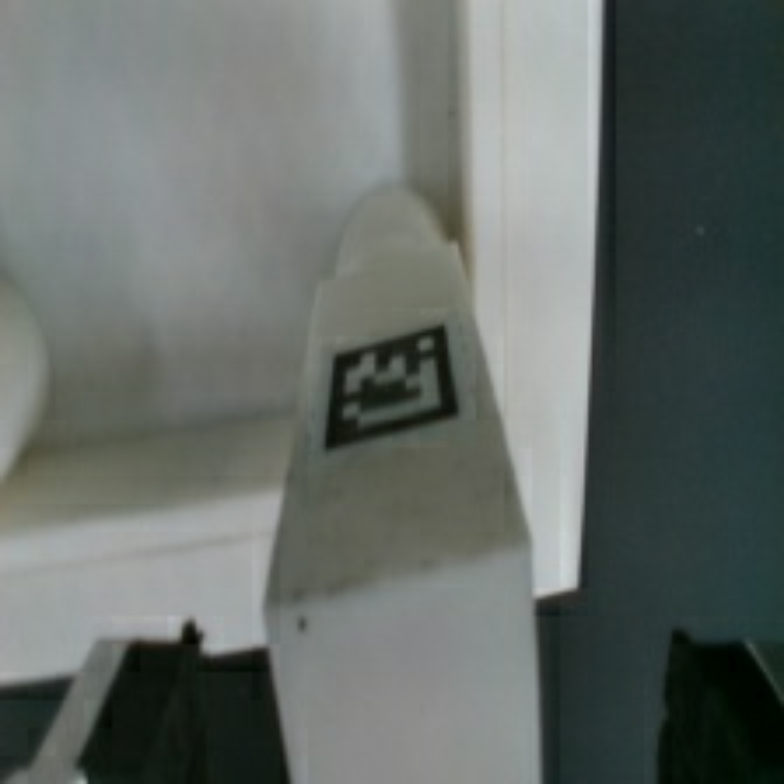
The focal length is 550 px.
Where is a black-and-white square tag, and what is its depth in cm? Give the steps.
Position in the image: (407, 383)
Edge pixels: (329, 402), (451, 370)
Span in the image = sqrt((451 - 329)^2 + (402 - 370)^2) = 126 px
True span: about 2.1 cm
Distance = focal length * true span / span in the image = 550 * 2.1 / 126 = 9.2 cm
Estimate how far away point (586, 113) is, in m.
0.120
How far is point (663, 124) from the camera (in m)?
0.152
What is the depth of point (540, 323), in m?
0.132
